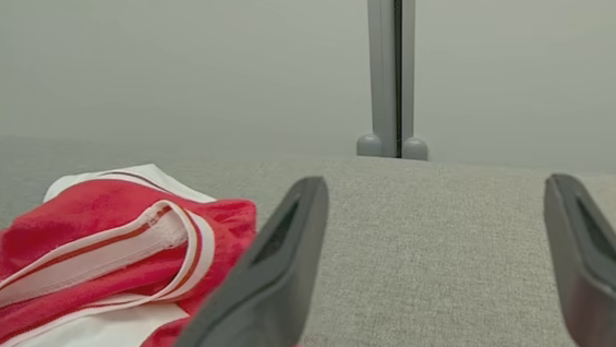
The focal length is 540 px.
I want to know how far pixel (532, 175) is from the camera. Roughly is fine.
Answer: 44 cm from the camera.
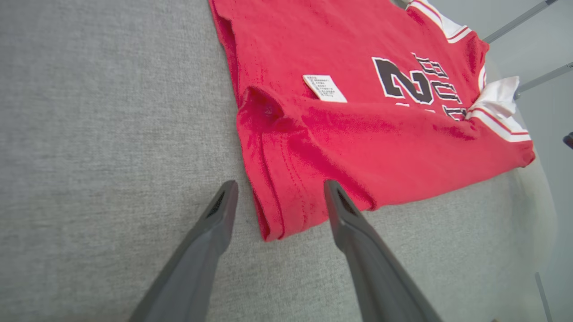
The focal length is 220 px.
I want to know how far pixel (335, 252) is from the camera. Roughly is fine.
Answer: 14 cm from the camera.
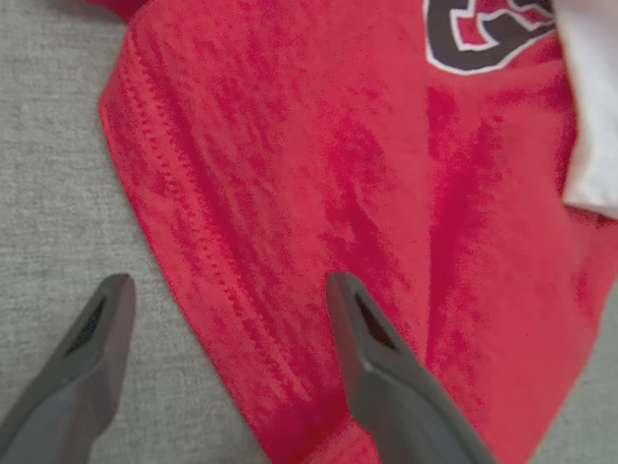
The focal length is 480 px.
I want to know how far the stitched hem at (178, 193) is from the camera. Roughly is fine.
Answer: 12 cm from the camera.
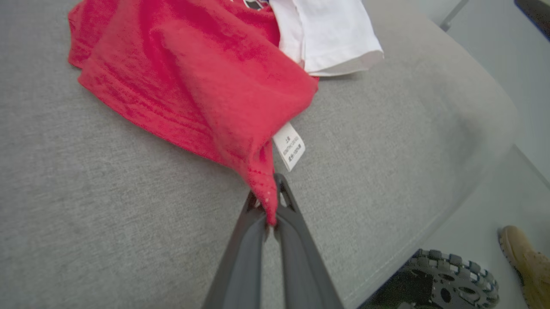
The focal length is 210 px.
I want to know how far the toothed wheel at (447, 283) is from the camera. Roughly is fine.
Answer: 34 cm from the camera.
